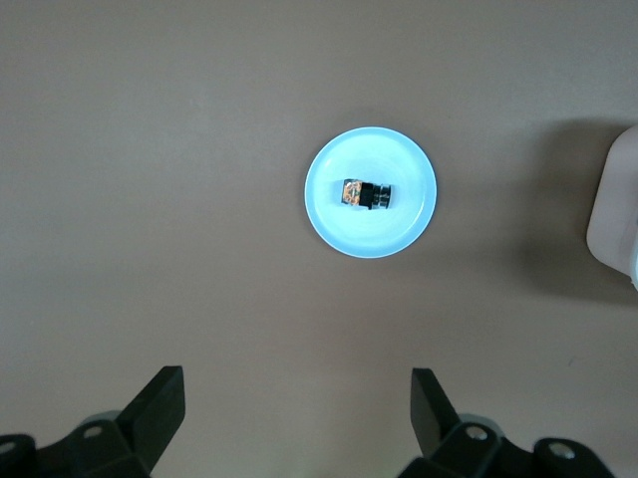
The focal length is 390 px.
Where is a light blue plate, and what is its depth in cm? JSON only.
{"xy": [371, 154], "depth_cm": 54.7}
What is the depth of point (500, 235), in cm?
56.5
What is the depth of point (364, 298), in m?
0.600
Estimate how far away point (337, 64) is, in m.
0.532
